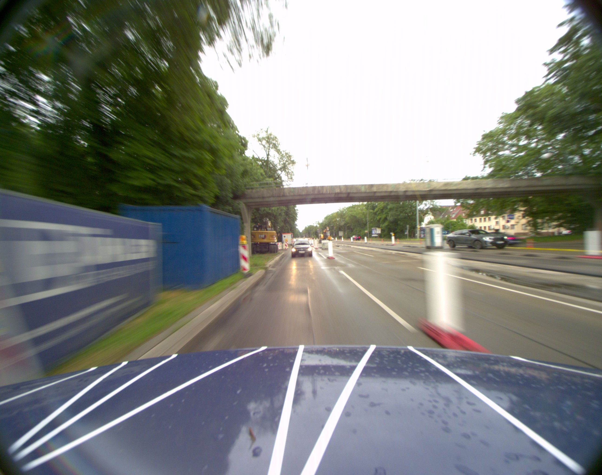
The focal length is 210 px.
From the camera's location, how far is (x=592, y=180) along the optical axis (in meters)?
17.6

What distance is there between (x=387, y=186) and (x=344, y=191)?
11.9 ft

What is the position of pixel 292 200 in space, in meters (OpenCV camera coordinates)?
(-0.77, -3.26, 17.27)

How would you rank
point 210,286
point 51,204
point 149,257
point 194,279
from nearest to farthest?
point 149,257
point 194,279
point 210,286
point 51,204

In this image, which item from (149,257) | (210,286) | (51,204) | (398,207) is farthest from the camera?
(398,207)

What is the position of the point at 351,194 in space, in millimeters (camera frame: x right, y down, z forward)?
(4007, -3673, 17257)

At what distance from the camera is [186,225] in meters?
6.60

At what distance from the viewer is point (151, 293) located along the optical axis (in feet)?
15.5

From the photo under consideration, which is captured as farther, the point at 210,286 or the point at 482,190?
the point at 482,190

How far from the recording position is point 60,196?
7.00 metres

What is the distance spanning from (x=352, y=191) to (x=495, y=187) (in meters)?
11.8

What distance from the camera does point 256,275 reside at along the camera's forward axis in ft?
29.5

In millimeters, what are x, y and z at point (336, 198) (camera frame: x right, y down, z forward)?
(2841, -3442, 17595)

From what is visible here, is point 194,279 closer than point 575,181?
Yes

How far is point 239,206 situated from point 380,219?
200ft

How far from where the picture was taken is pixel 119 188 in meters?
7.79

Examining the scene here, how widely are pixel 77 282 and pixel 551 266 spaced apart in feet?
46.8

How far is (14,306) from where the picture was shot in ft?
6.10

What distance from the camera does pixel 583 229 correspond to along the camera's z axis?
2777 centimetres

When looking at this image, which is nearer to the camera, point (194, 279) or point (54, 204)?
point (194, 279)

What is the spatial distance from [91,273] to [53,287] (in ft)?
2.04

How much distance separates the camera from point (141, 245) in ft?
14.1

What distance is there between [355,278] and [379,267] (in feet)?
9.43
